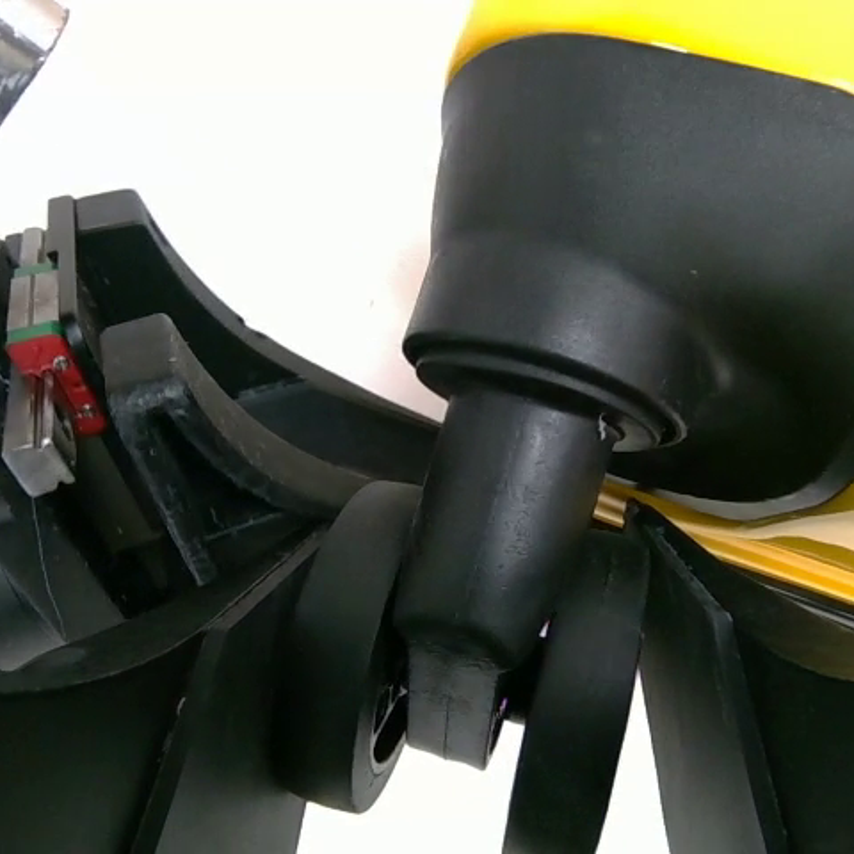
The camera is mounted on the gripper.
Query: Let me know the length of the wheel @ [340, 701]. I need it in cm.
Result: I'd say 4.6 cm.
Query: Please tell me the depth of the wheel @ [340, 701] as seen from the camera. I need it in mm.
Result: It's roughly 97 mm from the lens.
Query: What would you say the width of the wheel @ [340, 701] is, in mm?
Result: Maybe 17 mm.
